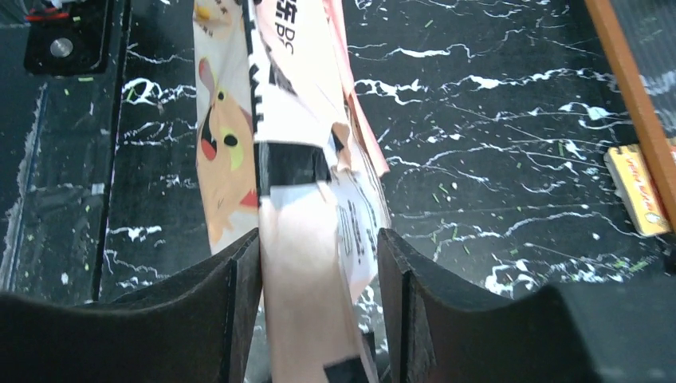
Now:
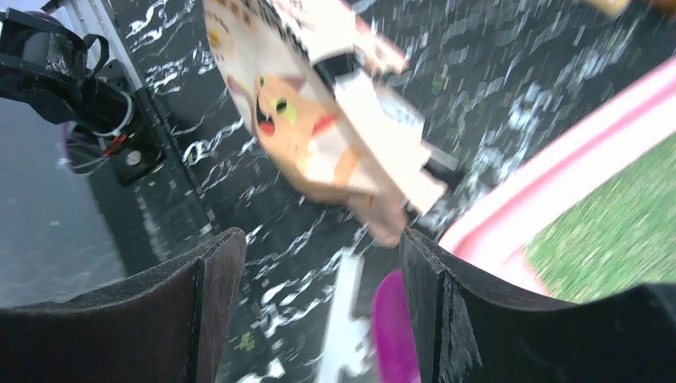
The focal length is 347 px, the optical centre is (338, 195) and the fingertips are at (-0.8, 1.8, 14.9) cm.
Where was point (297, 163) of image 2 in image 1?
[211, 224]
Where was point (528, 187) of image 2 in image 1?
out of view
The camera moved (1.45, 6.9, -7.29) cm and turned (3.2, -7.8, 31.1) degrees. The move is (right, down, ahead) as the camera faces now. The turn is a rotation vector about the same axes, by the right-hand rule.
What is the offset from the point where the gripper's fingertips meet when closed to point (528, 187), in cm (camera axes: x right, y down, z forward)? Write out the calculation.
In image 1: out of view, so can't triangulate
Depth ≈ 21.9 cm
Right of the camera = (x - centre x) · depth / focal length = (528 - 338) · 21.9 / 347 = 12.0 cm
Down from the camera = (y - centre y) · depth / focal length = (187 - 195) · 21.9 / 347 = -0.5 cm
Offset = (right, down, depth) - fingertips = (12.0, -0.5, 21.9) - (-0.8, 1.8, 14.9) = (12.8, -2.3, 7.0) cm
Is that point where the fingertips would close? no
